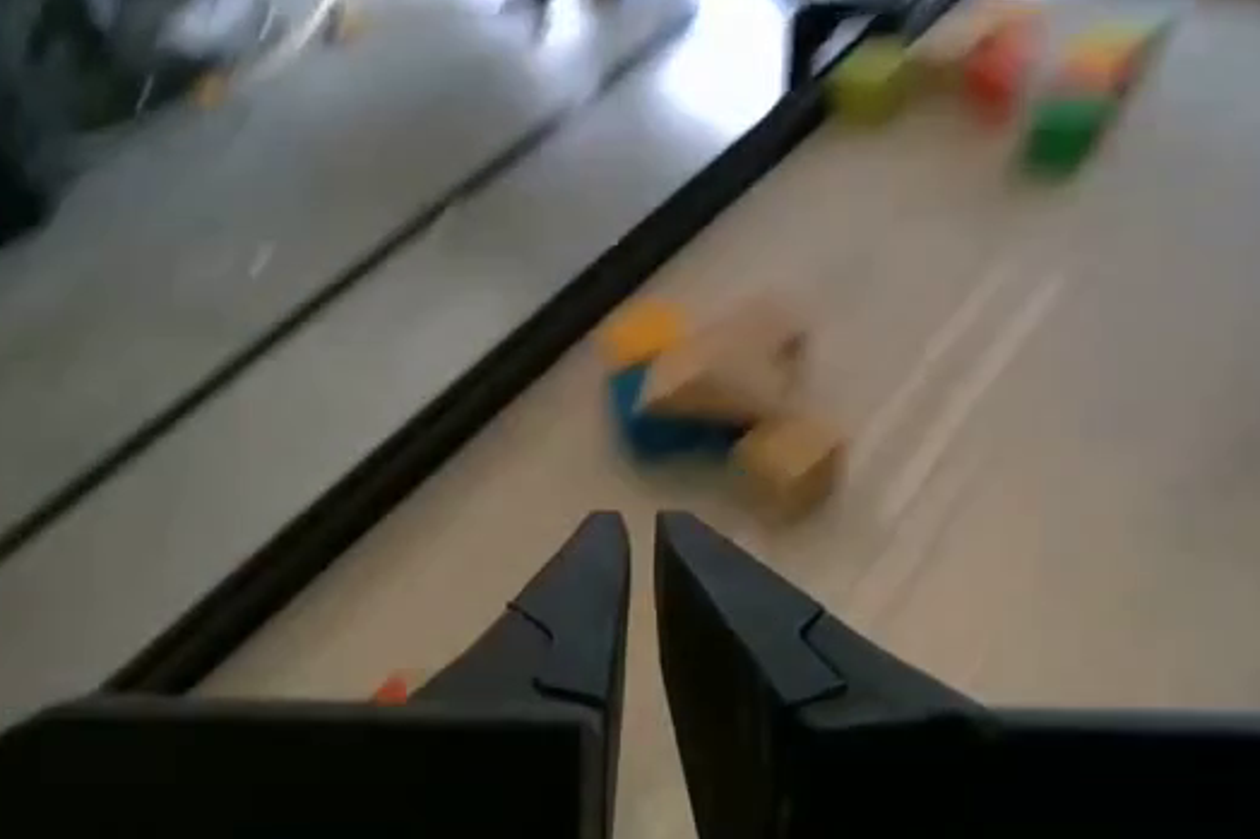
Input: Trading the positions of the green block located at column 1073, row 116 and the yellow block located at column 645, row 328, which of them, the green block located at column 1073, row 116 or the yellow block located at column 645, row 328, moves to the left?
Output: the green block
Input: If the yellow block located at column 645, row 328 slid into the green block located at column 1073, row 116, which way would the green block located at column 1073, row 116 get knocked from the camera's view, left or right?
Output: right
